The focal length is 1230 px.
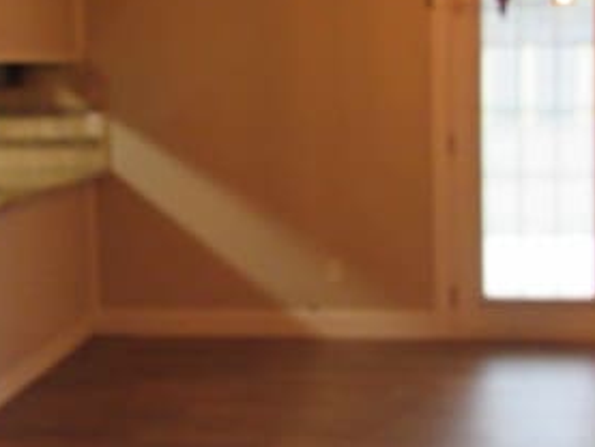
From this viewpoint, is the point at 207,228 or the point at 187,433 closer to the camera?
the point at 187,433

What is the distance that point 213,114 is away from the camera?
6.72m

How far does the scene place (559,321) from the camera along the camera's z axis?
21.1 ft

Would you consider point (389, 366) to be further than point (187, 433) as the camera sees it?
Yes

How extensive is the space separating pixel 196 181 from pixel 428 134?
130 centimetres

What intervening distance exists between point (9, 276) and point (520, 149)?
2.66 metres

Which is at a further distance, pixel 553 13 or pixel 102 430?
pixel 553 13

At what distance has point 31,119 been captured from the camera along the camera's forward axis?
6751mm

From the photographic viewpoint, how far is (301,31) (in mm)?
6561

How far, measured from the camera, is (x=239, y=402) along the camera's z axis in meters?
5.40

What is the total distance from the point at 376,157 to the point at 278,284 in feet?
2.90

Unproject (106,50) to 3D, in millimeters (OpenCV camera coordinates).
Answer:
(-1053, -951, 6780)

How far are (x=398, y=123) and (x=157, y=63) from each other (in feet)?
4.47

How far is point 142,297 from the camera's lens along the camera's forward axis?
691 centimetres

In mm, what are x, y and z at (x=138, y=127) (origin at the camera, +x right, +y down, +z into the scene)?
(-880, -528, 6809)

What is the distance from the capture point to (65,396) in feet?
18.2

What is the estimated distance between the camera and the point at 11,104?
22.2 feet

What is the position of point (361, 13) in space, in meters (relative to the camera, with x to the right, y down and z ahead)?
(0.34, -1.10, 6.49)

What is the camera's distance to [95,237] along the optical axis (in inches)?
272

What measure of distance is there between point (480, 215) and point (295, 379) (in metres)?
1.41

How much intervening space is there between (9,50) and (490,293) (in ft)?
9.02
